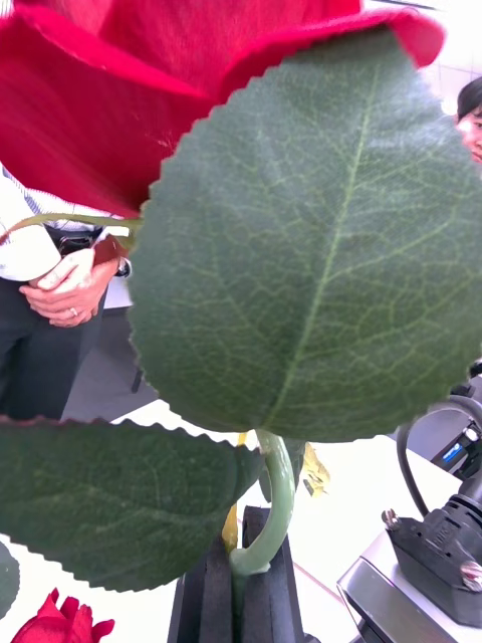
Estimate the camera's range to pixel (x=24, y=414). 32.6 inches.
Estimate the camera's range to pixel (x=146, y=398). 78.9 inches.
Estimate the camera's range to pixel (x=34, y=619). 11.6 inches.
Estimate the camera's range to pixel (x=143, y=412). 27.0 inches.
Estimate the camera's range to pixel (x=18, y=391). 31.0 inches.
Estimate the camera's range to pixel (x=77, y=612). 12.2 inches.
